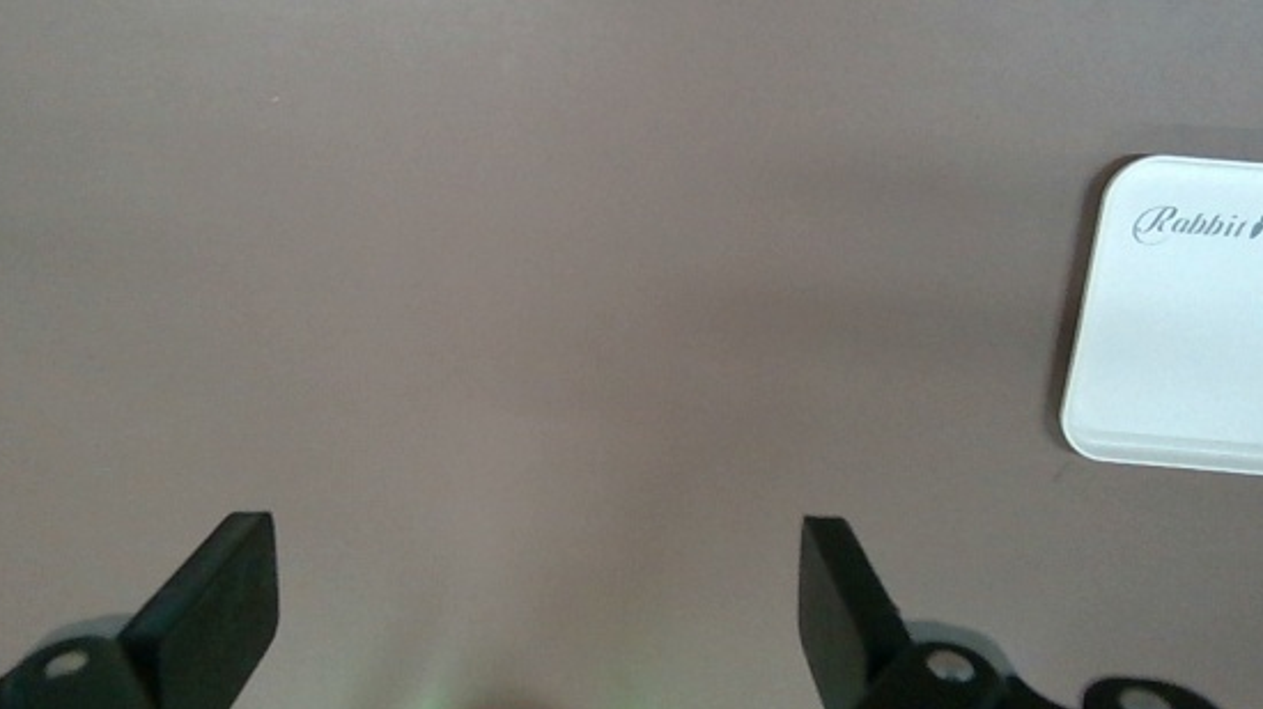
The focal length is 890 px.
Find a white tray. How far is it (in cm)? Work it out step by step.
Pixel: (1197, 349)
Edges: (1190, 466), (1214, 162)
Apparent size = sqrt((1214 - 1190)**2 + (466 - 162)**2) = 305 px
Actual size ~ 22.0 cm
Distance = focal length * actual size / apparent size = 890 * 22.0 / 305 = 64.2 cm
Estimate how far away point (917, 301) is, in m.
0.626
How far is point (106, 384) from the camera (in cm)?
67.5
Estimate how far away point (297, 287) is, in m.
0.651
